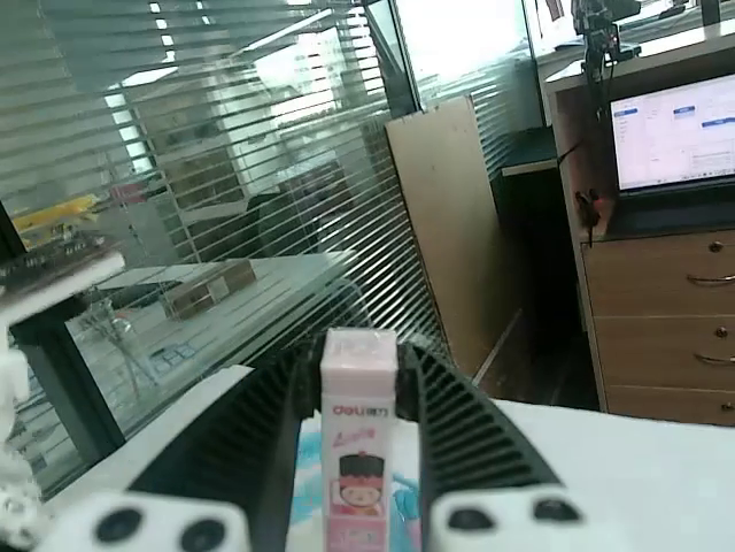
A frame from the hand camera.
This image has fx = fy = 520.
Q: At what distance from the camera does the small rectangular white-and-pink eraser located at (358, 461) appear? Roughly is fine.
A: approx. 133 millimeters
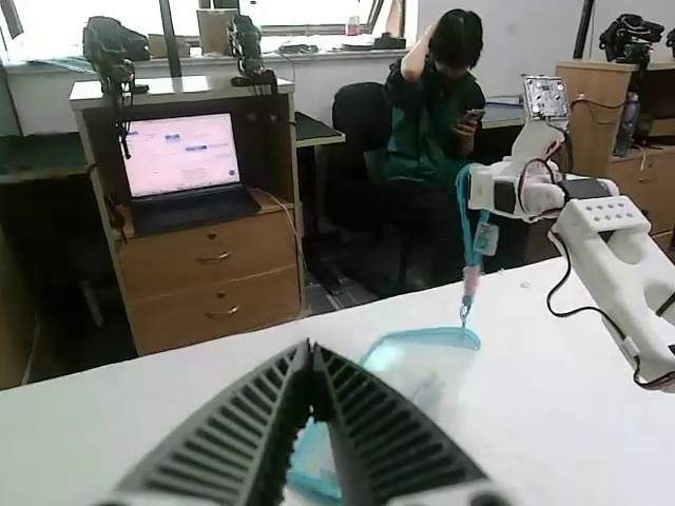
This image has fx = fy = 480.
Q: At what distance from the camera does the pouch located at (427, 369) appear? Roughly is fine.
A: approx. 587 millimeters
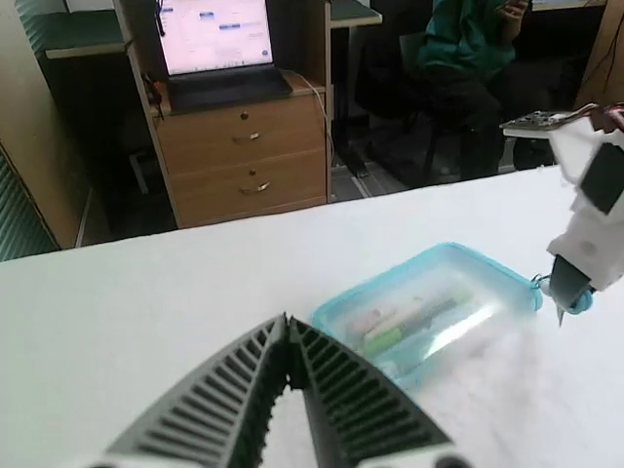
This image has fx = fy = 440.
Q: At what distance from the camera does the pouch located at (421, 312) appear? Roughly is fine.
A: approx. 478 millimeters
